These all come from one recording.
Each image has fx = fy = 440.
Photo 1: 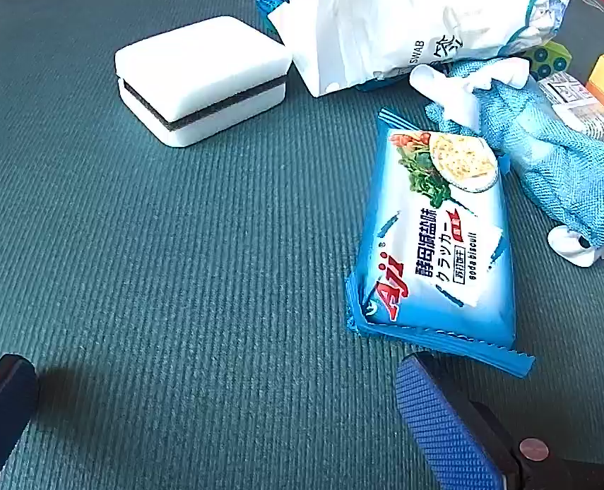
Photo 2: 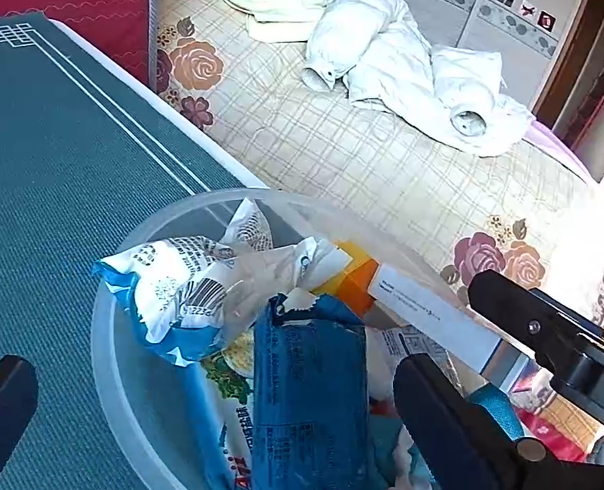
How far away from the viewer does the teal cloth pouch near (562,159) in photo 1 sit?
14.9 cm, roughly.
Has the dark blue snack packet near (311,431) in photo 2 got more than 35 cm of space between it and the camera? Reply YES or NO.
NO
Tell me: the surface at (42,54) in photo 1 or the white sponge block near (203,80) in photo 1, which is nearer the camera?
The white sponge block near (203,80) in photo 1, I think.
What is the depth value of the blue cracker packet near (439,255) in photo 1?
Looks like 12.8 cm.
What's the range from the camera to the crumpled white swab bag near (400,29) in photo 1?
Its depth is about 15.0 cm.
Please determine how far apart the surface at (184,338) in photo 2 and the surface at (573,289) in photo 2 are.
Roughly 109.8 cm.
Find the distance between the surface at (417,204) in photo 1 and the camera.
Maybe 13.8 cm.
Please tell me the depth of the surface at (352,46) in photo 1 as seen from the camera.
The depth is 15.6 cm.
